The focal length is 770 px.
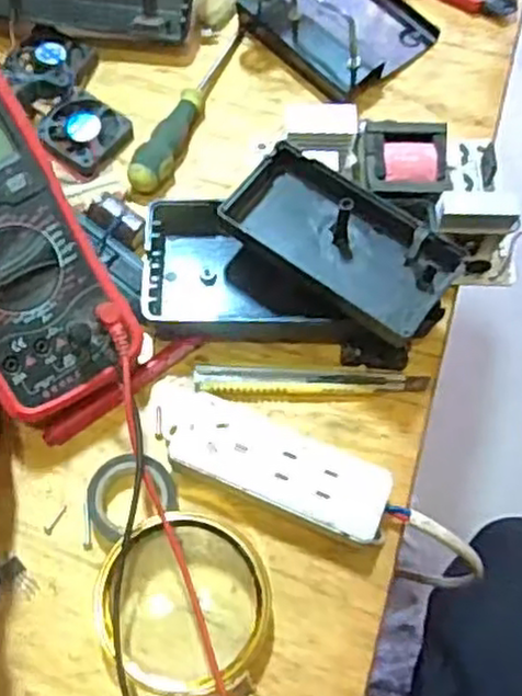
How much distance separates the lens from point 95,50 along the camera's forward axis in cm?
54.8

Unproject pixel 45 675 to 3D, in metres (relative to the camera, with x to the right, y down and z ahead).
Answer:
(-0.114, 0.172, 0.396)

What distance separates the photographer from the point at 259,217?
463 mm

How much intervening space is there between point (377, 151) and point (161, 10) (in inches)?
7.96

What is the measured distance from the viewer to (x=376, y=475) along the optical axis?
0.42 metres

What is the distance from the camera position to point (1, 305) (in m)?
0.40

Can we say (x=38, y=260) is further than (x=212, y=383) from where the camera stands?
No

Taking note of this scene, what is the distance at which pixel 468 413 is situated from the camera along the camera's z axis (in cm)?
104.0

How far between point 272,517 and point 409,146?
0.23m

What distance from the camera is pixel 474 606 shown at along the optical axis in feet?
2.10

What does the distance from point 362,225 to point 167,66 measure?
203mm

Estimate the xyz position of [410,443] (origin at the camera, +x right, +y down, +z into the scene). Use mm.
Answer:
(85, 56, 461)

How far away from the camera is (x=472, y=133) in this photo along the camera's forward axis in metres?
0.54

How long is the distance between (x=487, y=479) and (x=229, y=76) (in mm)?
670

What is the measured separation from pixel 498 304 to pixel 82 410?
73.5 cm

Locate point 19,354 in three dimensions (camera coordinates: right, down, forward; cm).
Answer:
(-13.0, 0.4, 40.3)

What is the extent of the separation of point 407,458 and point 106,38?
14.09 inches

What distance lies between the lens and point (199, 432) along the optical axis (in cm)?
42.4

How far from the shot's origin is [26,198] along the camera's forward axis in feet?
1.31
